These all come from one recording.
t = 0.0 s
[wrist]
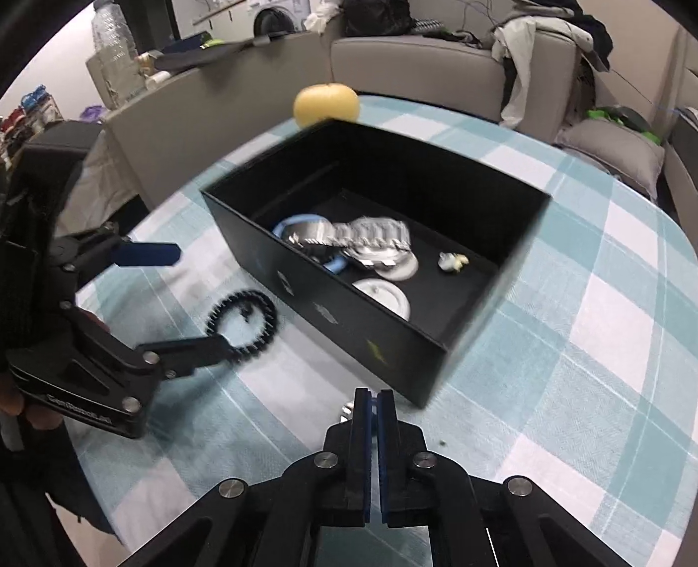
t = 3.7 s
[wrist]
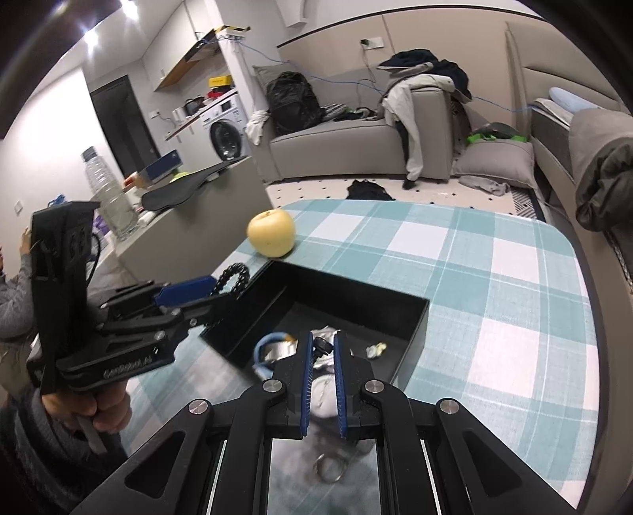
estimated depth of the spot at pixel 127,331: 0.115 m
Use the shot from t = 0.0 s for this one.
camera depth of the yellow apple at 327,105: 0.290 m
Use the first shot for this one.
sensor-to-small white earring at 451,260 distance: 0.192 m
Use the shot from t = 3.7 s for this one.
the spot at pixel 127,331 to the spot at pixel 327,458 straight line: 0.182 m
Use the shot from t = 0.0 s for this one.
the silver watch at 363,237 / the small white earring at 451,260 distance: 0.060 m
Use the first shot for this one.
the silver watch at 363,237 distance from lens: 0.202 m
